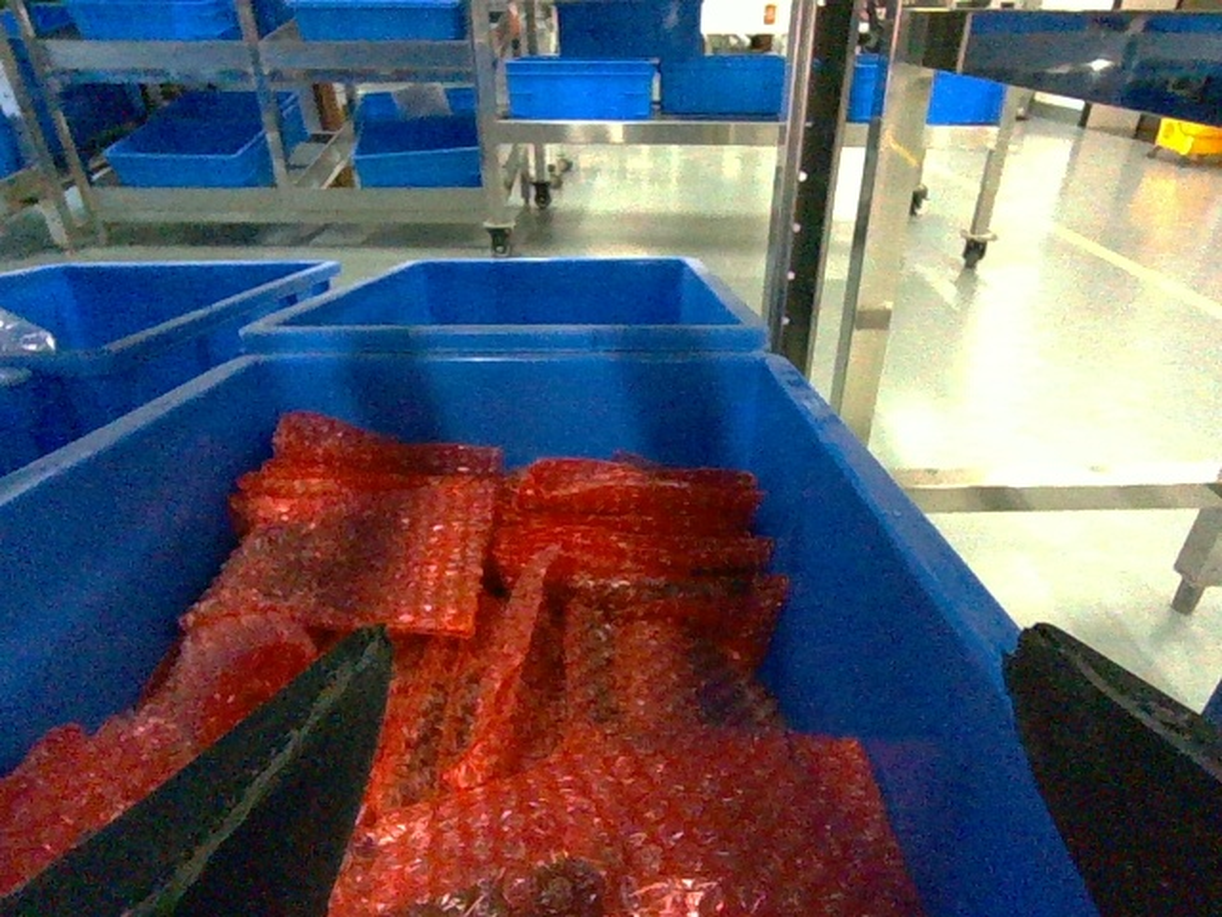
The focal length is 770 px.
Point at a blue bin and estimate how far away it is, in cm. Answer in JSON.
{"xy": [489, 304], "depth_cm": 93.4}
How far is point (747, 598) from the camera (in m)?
0.406
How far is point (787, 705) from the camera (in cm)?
37.7
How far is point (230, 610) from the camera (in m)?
0.350
